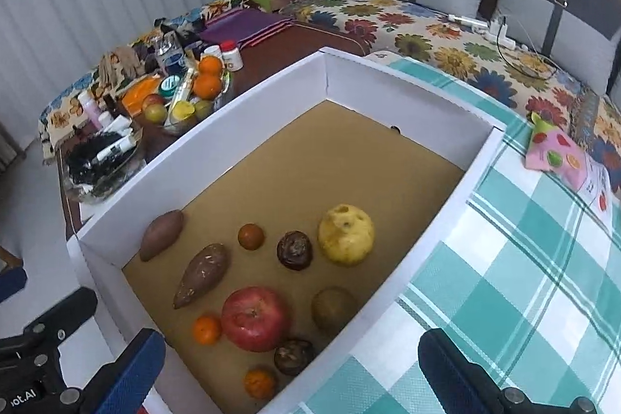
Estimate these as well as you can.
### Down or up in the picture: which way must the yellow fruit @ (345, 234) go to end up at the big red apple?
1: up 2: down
2

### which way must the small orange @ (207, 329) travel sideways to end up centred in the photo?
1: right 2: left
1

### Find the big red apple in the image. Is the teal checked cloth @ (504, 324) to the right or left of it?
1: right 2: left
1

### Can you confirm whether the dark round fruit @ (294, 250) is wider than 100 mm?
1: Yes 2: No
2

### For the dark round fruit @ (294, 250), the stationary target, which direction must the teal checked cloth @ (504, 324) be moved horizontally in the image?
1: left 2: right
1

